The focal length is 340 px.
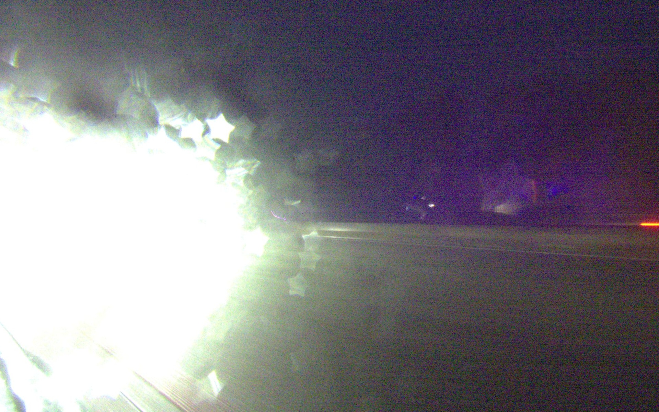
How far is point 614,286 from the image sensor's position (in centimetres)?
634

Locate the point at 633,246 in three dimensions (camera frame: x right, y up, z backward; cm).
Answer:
(914, -121, -1014)

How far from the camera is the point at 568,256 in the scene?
32.6 ft

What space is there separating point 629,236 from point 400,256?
22.4 feet

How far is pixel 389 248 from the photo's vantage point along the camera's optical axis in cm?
1282

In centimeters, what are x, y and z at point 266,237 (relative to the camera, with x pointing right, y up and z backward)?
(-319, -174, -1892)

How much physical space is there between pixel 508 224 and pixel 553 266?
711cm

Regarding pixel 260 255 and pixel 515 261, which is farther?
pixel 260 255

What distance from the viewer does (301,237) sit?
1873 centimetres

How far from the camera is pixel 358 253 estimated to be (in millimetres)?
11554

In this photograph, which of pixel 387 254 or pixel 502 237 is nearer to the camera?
pixel 387 254

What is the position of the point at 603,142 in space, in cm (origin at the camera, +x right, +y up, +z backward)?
(3083, 667, -3779)

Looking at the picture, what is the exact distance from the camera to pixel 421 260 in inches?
376

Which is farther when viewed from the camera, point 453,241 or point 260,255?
point 453,241

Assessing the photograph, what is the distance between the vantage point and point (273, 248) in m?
13.1

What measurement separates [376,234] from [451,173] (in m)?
42.7

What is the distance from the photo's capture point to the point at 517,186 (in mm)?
43705

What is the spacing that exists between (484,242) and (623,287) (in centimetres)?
659

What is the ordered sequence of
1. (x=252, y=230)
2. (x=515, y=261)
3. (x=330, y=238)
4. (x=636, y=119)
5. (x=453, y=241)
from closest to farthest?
(x=515, y=261) < (x=453, y=241) < (x=330, y=238) < (x=252, y=230) < (x=636, y=119)

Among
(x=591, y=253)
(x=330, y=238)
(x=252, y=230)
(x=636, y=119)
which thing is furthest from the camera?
(x=636, y=119)

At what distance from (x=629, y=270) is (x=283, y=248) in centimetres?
1012

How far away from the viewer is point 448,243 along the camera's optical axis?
44.7ft

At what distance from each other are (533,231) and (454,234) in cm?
274
